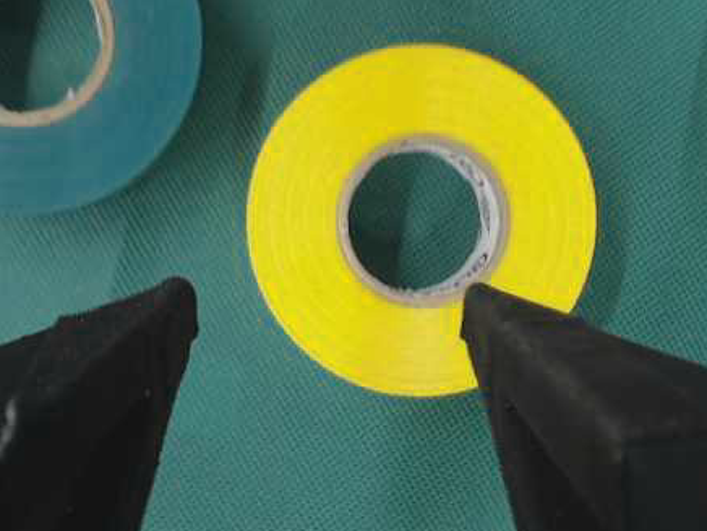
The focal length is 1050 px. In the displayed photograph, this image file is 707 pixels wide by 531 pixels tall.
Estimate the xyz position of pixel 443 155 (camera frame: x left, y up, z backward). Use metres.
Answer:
(-0.020, 0.024, -0.230)

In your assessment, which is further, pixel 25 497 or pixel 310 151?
pixel 310 151

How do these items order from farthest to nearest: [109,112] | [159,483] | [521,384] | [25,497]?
[159,483] → [109,112] → [521,384] → [25,497]

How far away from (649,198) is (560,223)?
32mm

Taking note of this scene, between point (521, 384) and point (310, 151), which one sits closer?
point (521, 384)

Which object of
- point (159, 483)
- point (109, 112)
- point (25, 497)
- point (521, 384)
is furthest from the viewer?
point (159, 483)

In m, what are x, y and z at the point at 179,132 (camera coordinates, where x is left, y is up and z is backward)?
(0.038, 0.029, -0.233)

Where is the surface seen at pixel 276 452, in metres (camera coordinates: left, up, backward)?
(0.017, -0.042, -0.236)

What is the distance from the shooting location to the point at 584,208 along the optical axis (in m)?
0.223

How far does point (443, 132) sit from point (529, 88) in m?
0.020

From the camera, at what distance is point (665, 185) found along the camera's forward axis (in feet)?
0.797

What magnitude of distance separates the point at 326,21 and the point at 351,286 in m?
0.061

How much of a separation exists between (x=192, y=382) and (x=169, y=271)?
0.025 meters

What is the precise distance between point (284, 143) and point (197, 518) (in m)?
0.086

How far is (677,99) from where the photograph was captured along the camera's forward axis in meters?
0.242

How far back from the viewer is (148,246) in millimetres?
233

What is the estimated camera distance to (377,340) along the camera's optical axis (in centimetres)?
21.9

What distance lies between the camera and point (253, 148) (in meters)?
0.234

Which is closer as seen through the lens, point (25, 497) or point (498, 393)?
point (25, 497)

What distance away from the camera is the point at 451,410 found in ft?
0.788

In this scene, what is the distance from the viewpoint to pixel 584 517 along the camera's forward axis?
0.119 metres

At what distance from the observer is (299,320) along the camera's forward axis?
21.7 cm

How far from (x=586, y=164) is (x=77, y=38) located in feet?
0.371
